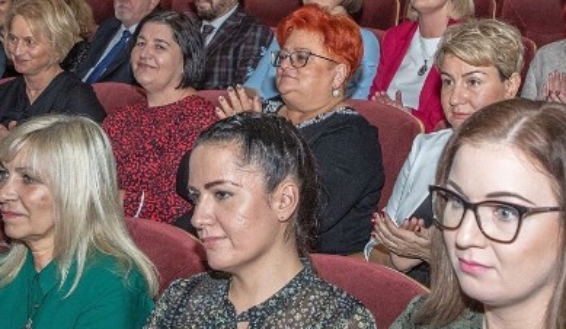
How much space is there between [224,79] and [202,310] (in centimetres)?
236

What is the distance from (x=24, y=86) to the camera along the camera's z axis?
3.40m

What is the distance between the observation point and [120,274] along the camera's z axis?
6.23 ft

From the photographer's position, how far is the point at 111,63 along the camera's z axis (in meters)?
4.35

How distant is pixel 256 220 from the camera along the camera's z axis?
5.47ft

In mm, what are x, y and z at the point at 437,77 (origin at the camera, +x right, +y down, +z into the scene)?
(439, -246, 3165)

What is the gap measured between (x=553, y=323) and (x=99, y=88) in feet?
7.80

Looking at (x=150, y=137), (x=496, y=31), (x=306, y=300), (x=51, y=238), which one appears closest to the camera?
(x=306, y=300)

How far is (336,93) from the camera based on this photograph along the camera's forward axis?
8.61ft

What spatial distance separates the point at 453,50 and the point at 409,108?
0.85 metres

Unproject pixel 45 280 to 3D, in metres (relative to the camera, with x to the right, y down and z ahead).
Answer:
(-0.40, 0.20, 1.92)

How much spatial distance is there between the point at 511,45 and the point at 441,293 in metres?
1.05

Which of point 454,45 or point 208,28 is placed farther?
point 208,28

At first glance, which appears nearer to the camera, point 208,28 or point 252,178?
point 252,178

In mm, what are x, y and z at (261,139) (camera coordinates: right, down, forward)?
(-33, -39, 1719)

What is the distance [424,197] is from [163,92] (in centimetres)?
84

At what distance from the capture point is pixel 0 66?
482 cm

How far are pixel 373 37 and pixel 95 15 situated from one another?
9.00 ft

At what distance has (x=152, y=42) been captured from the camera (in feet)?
9.50

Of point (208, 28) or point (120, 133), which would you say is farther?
point (208, 28)

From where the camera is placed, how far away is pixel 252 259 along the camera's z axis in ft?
5.49

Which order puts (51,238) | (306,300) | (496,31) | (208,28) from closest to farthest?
(306,300) → (51,238) → (496,31) → (208,28)

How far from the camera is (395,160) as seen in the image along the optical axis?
8.99ft
